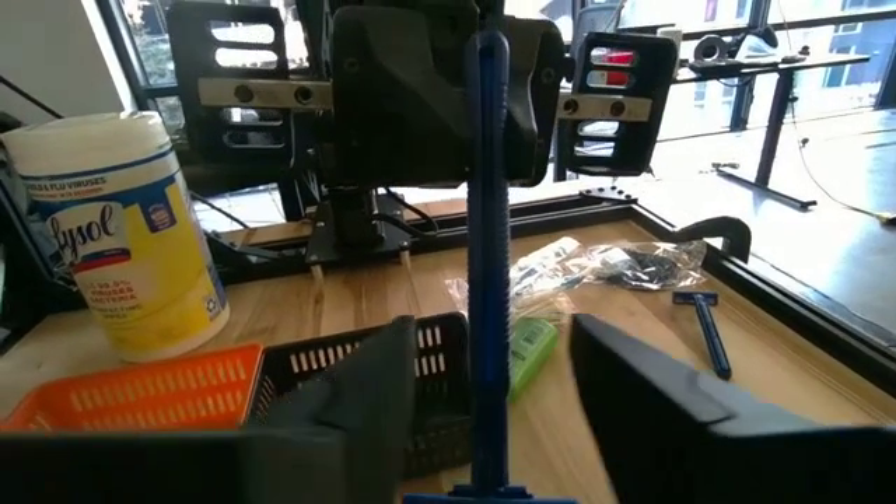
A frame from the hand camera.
Query: Estimate the distance between the camera and the blue razor at 711,336. Give it in centimeters.
Result: 36.8 cm
Query: Are my fingertips within 1 cm of the stick at 489,210?
Result: no
Query: Say the move that gets the fingers lined up with the blue razor at 711,336. Give it in centimeters.
Result: right: 19.7 cm, down: 13.9 cm
